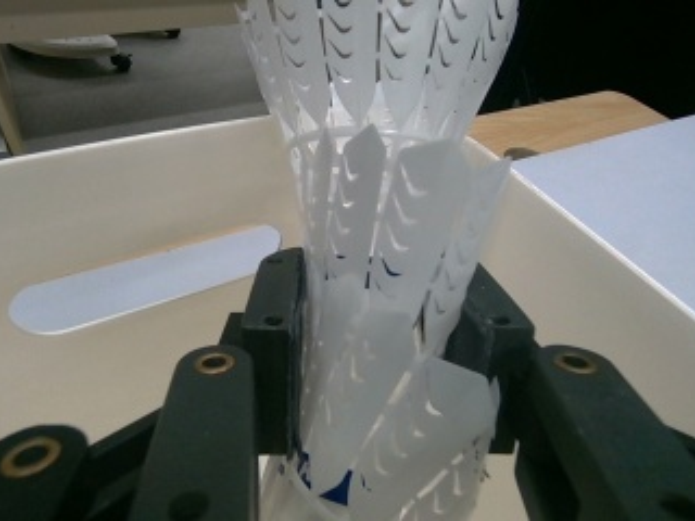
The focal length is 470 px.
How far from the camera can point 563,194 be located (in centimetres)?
39.9

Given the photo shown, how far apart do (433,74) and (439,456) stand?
6.8 centimetres

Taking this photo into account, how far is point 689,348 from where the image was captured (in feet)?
0.34

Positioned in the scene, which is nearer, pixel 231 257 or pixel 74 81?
pixel 231 257

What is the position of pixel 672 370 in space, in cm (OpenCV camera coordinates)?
(7.1, 2.4, 10.8)

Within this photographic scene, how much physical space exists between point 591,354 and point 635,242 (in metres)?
0.35

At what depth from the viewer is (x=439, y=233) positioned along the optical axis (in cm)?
8.0

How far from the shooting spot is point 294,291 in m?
0.09

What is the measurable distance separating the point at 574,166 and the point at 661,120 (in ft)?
0.74

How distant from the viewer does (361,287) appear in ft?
0.27

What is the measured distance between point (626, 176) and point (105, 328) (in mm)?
443

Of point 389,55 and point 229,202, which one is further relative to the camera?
point 229,202

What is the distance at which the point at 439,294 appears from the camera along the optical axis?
0.272ft

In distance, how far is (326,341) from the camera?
0.08m

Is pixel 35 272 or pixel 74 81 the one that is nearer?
pixel 35 272

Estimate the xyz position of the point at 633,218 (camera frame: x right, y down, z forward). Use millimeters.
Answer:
(227, -34, 390)

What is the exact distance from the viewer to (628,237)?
372 millimetres

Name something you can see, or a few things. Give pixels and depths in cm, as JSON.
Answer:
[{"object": "plastic shuttlecock", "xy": [385, 250], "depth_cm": 8.1}]
